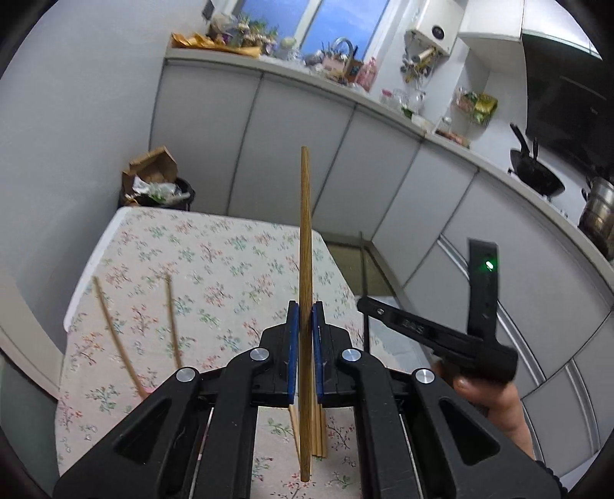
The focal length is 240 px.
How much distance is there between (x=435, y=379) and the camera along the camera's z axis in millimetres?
61

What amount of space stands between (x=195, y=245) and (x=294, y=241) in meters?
0.260

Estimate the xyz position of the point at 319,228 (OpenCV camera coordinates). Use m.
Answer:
(0.062, -0.115, 1.217)

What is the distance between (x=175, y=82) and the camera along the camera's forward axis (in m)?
0.619

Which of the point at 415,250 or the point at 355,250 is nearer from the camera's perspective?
the point at 415,250

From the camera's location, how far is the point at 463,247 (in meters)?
0.765

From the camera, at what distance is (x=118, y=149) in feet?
1.641

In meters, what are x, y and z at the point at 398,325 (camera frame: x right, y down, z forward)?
(0.072, 0.058, 0.171)

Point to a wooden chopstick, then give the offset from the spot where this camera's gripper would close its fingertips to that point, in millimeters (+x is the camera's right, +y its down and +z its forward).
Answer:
(305, 238), offset (-1, -43, 15)

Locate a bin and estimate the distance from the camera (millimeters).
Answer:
[157,188], 590 millimeters

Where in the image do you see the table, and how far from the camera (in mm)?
(230, 246), 531 mm

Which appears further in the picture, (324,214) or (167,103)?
(324,214)

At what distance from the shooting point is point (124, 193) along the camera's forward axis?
593mm

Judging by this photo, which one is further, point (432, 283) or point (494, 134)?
point (494, 134)

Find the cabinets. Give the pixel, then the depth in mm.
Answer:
[281, 141], 888 mm

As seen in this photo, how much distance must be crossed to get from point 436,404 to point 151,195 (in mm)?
759

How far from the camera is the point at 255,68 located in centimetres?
67.0

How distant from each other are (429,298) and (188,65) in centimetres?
134.5

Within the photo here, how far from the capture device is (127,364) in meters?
0.242

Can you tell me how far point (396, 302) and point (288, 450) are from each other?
98.7 centimetres

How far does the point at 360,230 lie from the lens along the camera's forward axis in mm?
1289
